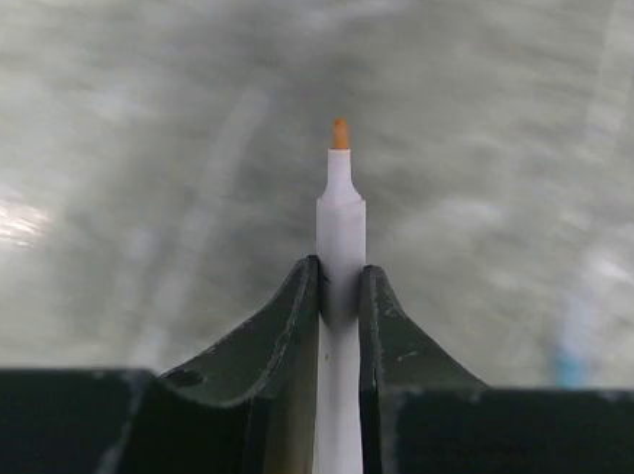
Let me know the depth of point (228, 242). (in meters) A rough figure will do. Leave out the unit. Answer: 0.17
Measure the straight-line distance from point (228, 242) to the white pen at (340, 222). (in meters) A rough figure will do. Leave out the unit. Answer: 0.04
Range to the white pen at (340, 222)? (in meters) A rough figure will do. Leave out the unit. Answer: 0.14
Tell me the distance from the viewpoint to point (73, 74). (in meters) A rough figure will do. Leave out the unit. Answer: 0.14
Estimate depth: point (489, 364). (in meters) A rough figure will do. Leave out the unit. Answer: 0.21
Point (134, 55) vs point (566, 147): is the first one farther from the camera? Answer: No.
